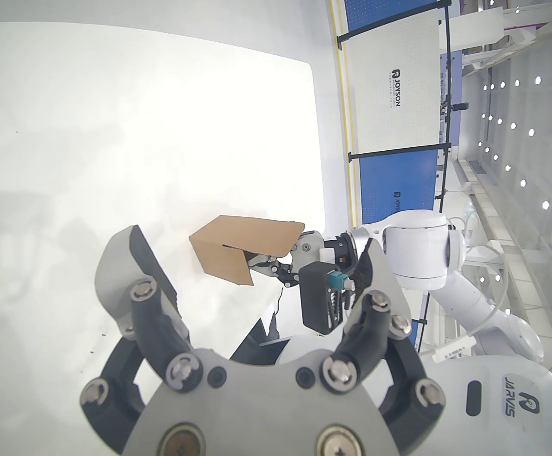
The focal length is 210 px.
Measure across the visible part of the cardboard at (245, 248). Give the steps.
Real size ≈ 10.9 cm
Edges: (242, 284), (248, 217)
Size in the image = √((248 - 242)² + (284 - 217)²) = 67 px
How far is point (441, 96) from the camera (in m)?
2.139
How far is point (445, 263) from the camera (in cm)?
25.2
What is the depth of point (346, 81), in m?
2.614
